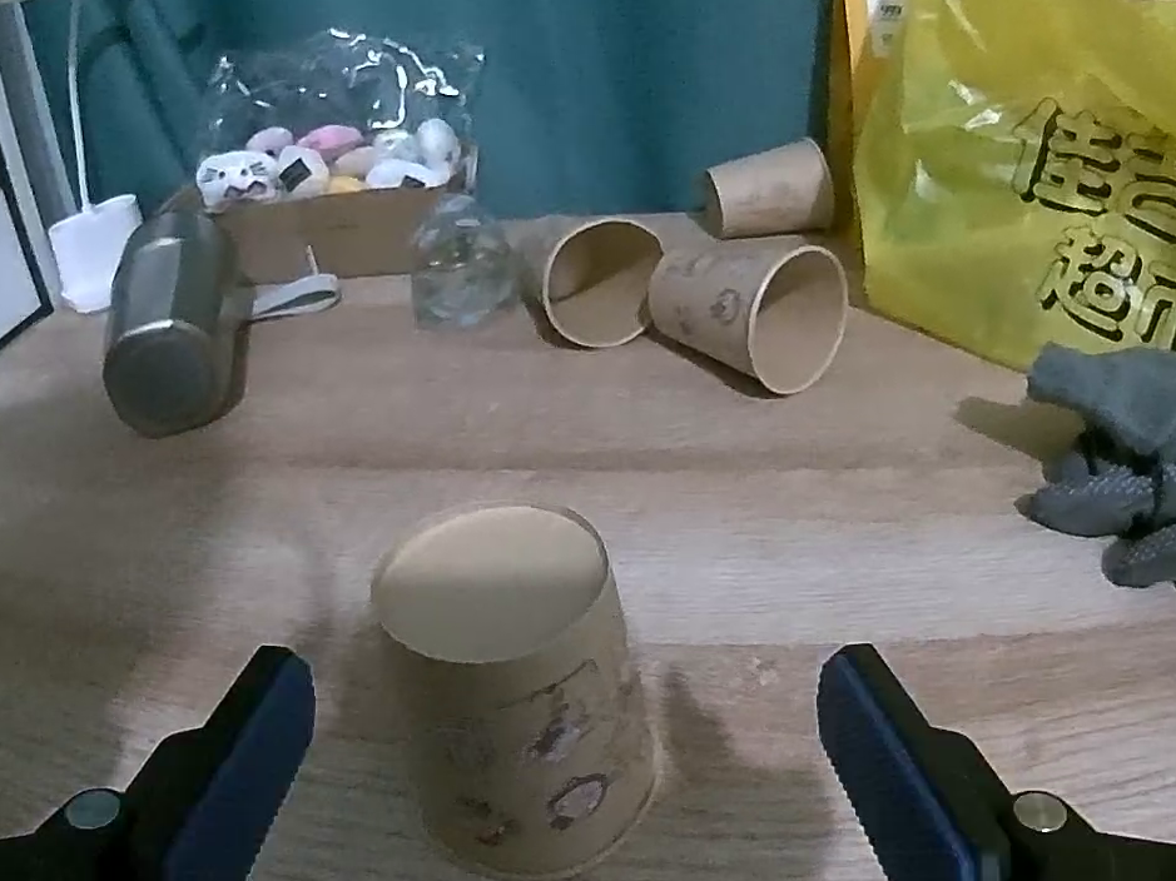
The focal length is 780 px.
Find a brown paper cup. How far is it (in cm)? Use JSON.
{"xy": [526, 701], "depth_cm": 15.0}
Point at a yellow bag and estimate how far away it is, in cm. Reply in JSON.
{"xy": [1115, 188], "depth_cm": 30.4}
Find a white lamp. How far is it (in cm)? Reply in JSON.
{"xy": [97, 250], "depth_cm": 56.7}
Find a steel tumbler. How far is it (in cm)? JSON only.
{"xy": [169, 337], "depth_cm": 34.8}
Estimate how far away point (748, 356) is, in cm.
33.2
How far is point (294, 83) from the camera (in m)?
0.52
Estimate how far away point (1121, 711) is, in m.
0.19
